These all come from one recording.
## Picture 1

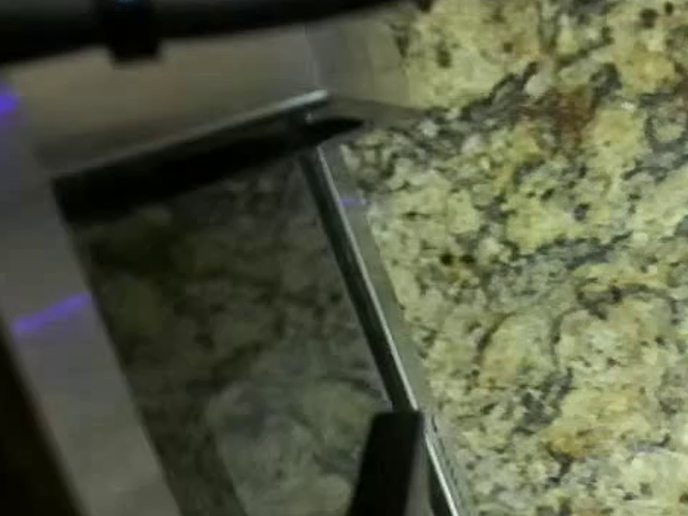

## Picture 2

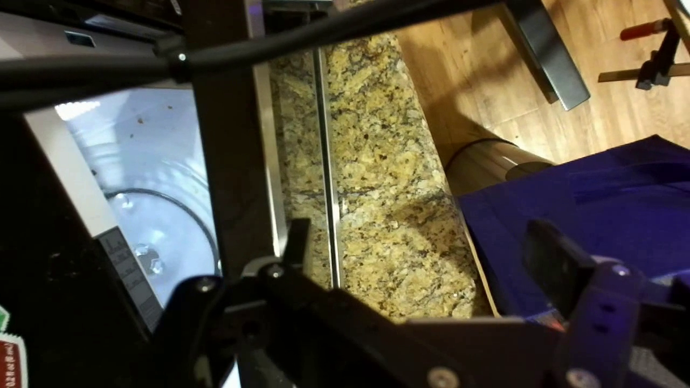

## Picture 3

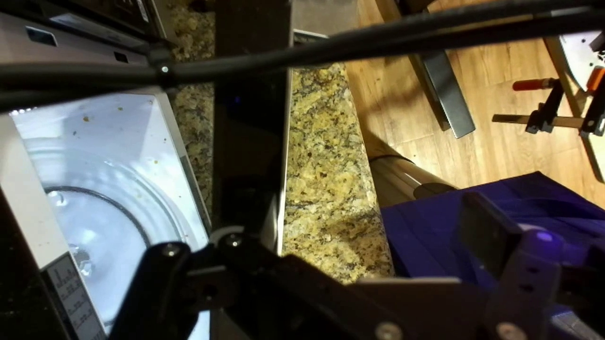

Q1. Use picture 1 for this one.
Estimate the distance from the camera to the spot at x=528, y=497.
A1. About 413 mm from the camera.

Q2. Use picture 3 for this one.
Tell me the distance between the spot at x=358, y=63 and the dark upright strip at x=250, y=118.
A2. Estimated: 1193 mm.

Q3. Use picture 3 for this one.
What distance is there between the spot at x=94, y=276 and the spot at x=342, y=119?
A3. Around 347 mm.

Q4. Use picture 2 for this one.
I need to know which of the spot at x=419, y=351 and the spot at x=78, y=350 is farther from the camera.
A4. The spot at x=78, y=350 lies farther out.

